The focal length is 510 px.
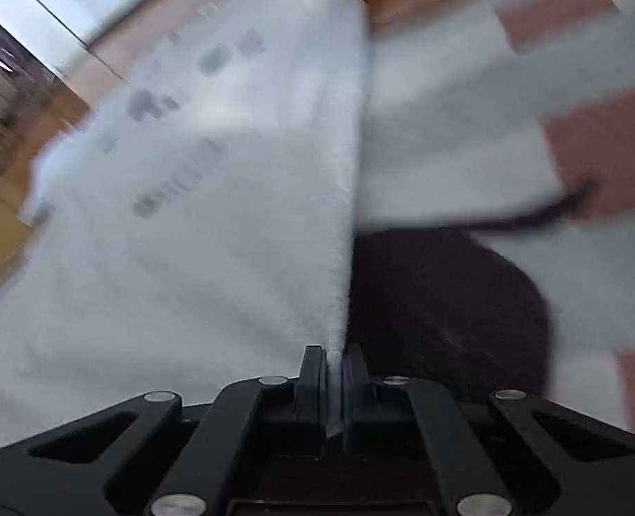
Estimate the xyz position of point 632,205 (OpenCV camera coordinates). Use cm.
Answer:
(12.0, -1.9, 17.3)

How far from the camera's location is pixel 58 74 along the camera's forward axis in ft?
5.84

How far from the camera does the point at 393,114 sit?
0.964 feet

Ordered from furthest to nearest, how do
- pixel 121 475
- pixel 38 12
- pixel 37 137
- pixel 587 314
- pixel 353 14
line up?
1. pixel 38 12
2. pixel 37 137
3. pixel 353 14
4. pixel 587 314
5. pixel 121 475

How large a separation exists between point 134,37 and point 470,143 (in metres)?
1.05

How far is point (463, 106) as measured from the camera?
262 mm

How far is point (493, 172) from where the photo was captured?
0.23 meters

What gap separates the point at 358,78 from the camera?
0.32 meters

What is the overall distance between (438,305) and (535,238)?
5.1 cm

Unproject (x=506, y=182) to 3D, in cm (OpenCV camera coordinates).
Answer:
(8.3, -3.3, 21.7)

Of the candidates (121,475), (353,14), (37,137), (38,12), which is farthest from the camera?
(38,12)

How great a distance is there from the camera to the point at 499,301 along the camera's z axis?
167 mm

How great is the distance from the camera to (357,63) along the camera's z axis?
1.096ft

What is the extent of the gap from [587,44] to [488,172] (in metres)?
0.10

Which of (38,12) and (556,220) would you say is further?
(38,12)

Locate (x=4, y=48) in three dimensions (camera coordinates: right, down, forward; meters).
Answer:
(-1.635, -1.073, 2.202)

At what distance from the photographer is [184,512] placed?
0.06m

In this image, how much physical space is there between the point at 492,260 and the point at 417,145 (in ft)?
0.36

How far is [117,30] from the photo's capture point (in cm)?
134.4

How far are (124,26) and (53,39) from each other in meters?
0.65

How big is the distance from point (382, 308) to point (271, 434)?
10.9 centimetres

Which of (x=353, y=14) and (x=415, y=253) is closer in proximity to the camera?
(x=415, y=253)

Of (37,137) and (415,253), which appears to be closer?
(415,253)
